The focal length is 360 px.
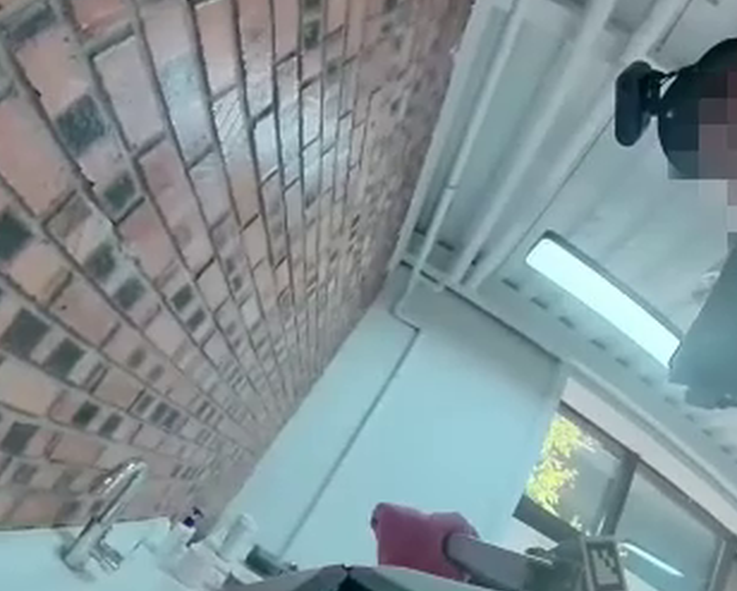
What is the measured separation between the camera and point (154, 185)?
401 mm

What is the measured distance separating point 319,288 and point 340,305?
1.294 feet

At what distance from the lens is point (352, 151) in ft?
2.877

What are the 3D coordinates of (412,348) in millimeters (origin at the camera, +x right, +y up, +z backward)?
(283, -329, -2274)

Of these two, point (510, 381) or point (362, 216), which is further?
point (510, 381)

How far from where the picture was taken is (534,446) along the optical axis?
2.052 meters

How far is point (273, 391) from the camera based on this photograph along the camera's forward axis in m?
1.336

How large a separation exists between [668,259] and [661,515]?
2.310 meters

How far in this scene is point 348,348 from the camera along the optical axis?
2.203 metres

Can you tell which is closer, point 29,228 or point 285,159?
point 29,228

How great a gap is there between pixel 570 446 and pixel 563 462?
152 mm

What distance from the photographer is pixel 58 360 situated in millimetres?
358

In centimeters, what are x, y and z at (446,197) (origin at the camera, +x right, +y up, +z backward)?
(35.3, 45.4, -166.9)

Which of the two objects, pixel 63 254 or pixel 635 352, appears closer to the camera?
pixel 63 254

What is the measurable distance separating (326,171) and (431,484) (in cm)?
175.2

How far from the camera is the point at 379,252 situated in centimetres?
172.2

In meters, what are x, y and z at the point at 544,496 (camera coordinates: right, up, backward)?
(1.288, -1.370, -2.171)

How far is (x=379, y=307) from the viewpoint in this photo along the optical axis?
238.8 centimetres

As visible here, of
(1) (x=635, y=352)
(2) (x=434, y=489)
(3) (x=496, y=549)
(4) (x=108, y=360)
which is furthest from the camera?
(1) (x=635, y=352)

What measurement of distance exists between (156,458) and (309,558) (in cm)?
130.9

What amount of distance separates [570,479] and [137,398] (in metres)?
2.835

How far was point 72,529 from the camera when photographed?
1.525ft

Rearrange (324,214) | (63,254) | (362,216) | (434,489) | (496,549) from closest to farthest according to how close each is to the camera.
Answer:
(496,549) → (63,254) → (324,214) → (362,216) → (434,489)
